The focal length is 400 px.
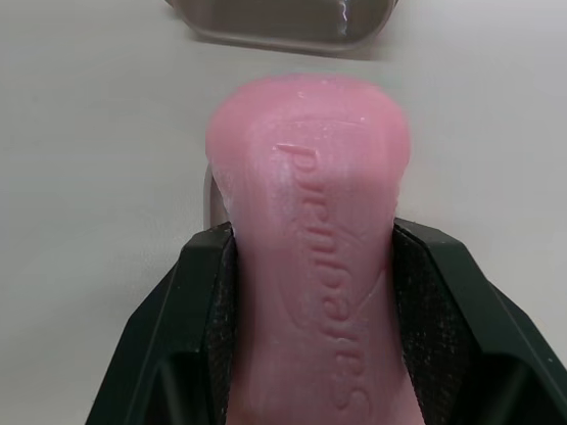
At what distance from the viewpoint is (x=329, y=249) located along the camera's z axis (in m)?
0.078

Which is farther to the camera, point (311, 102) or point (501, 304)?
point (311, 102)

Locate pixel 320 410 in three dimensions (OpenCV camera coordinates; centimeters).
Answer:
(0.7, 3.8, 7.7)

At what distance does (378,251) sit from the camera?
0.269 ft

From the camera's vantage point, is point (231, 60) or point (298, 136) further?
point (231, 60)

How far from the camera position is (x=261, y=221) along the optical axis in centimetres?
8.0

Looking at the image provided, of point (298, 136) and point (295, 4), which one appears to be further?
point (295, 4)

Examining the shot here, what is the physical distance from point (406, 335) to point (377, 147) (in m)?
0.039

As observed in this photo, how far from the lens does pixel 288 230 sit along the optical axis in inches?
3.09

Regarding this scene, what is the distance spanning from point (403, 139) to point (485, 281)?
0.043 meters

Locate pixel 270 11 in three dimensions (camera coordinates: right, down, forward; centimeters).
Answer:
(-0.5, -7.2, 14.1)

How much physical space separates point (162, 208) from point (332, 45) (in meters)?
0.081

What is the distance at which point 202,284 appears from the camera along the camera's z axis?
0.066 meters

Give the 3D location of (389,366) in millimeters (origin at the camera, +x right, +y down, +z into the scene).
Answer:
(21, 31, 81)

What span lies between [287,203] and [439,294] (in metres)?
0.032

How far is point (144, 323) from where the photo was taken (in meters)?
0.063

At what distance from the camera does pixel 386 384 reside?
80 millimetres

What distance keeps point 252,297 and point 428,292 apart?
0.108 ft

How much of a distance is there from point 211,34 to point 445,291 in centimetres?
11.4

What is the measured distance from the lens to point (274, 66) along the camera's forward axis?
138mm

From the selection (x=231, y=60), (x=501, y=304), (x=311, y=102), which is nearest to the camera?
(x=501, y=304)

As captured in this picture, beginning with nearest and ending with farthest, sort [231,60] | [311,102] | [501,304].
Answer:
[501,304] < [311,102] < [231,60]

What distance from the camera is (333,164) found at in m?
0.081
